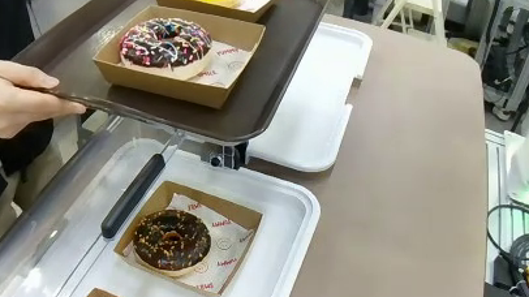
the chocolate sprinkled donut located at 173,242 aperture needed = 4 in.
